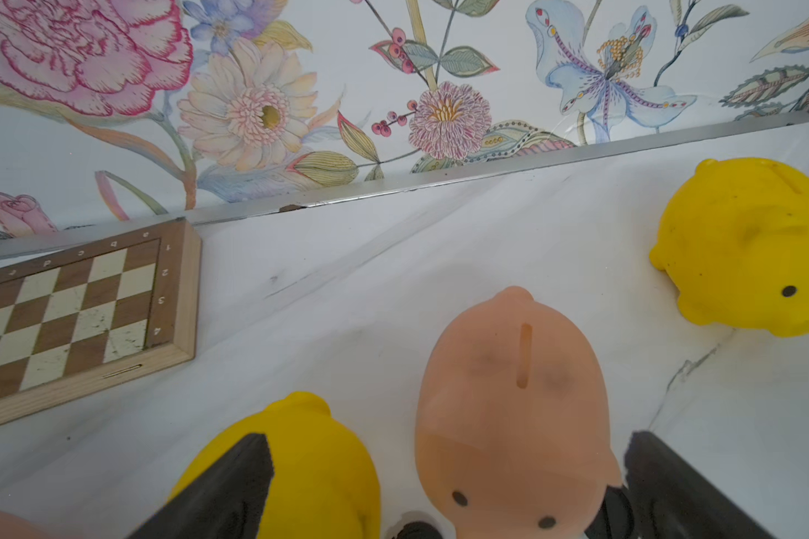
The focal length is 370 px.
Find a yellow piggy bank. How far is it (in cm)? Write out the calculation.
Location: (758, 250)
Endpoints: (742, 327), (800, 172)
Apparent size = sqrt((800 - 742)^2 + (327 - 172)^2) = 165 px
Physical size: about 9.7 cm
Depth = focal length * physical size / apparent size = 370 * 9.7 / 165 = 21.8 cm
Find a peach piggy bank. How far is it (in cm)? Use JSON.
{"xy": [518, 468], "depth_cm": 14.8}
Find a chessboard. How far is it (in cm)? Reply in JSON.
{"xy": [51, 328], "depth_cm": 27.2}
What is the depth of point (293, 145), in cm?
37.9
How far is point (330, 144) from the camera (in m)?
0.39
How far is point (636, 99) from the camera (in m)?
0.42
